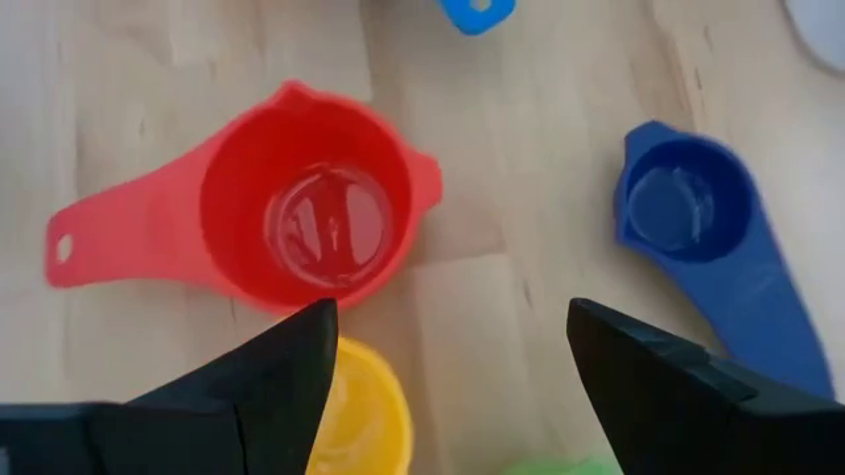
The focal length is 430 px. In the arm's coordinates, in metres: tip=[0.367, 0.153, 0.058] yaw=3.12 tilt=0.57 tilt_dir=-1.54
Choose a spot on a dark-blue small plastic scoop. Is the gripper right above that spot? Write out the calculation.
Dark-blue small plastic scoop: at (691, 215)
Going straight down, the gripper lands at: (452, 319)
Error right in the picture ≈ 0.101 m
Error up in the picture ≈ 0.043 m
Picture right, in the arm's axes = (cos(yaw), sin(yaw)) = (cos(3.12), sin(3.12)) = (-1.000, 0.022)
Picture up, in the arm's axes = (-sin(yaw), cos(yaw)) = (-0.022, -1.000)
Move = error right · picture right + error up · picture up = 0.101 · (-1.000, 0.022) + 0.043 · (-0.022, -1.000) = (-0.102, -0.041) m
Goal = tip + move = (0.367, 0.153) + (-0.102, -0.041) = (0.265, 0.112) m
Distance to move = √((-0.102)² + (-0.041)²) = 0.110 m
Lined up (within 0.02 m)? 0.110 ≥ 0.02, so no
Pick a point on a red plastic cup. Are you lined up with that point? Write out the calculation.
Red plastic cup: at (273, 218)
Going straight down, the gripper lands at: (452, 319)
Error right in the picture ≈ -0.075 m
Error up in the picture ≈ 0.042 m
Picture right, in the arm's axes = (cos(yaw), sin(yaw)) = (cos(3.12), sin(3.12)) = (-1.000, 0.022)
Picture up, in the arm's axes = (-sin(yaw), cos(yaw)) = (-0.022, -1.000)
Move = error right · picture right + error up · picture up = -0.075 · (-1.000, 0.022) + 0.042 · (-0.022, -1.000) = (0.074, -0.044) m
Goal = tip + move = (0.367, 0.153) + (0.074, -0.044) = (0.441, 0.109) m
Distance to move = √(0.074² + (-0.044)²) = 0.086 m
Lined up (within 0.02 m)? 0.086 ≥ 0.02, so no
